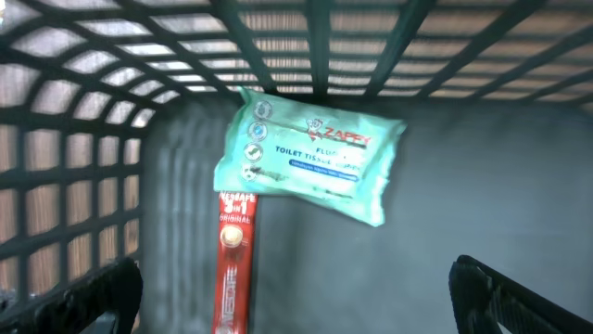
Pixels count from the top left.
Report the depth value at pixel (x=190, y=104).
24.4 centimeters.

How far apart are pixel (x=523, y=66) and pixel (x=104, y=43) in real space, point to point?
21.2 centimeters.

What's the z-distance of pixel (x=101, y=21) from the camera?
12.8 centimeters.

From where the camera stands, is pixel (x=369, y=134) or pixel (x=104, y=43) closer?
Pixel (x=104, y=43).

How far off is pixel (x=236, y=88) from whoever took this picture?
21.7 centimeters.

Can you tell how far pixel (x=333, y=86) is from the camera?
20.1 centimeters.

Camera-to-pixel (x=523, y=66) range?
15.5 centimeters.

